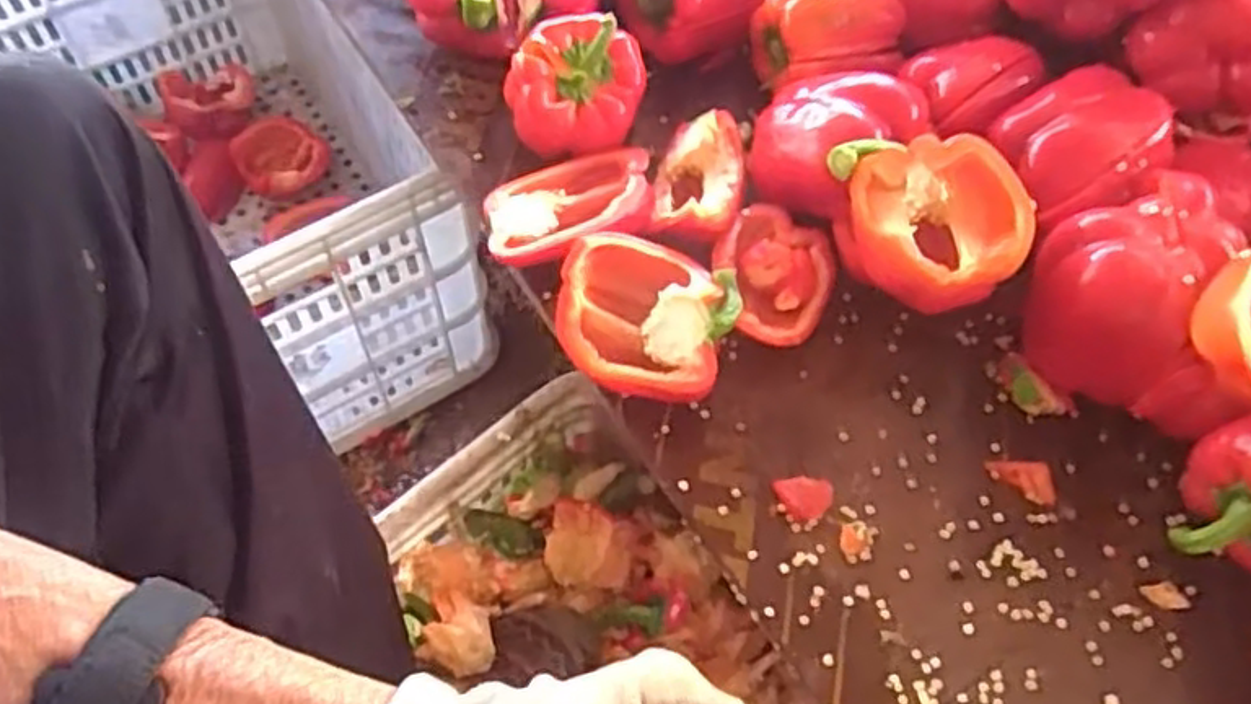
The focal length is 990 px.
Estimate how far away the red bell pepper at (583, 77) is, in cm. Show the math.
Endpoints: (575, 15), (575, 157)
Physical size: about 8.3 cm
Size in the image = 157 - 15 = 142 px
Distance = focal length * physical size / size in the image = 990 * 8.3 / 142 = 57.9 cm
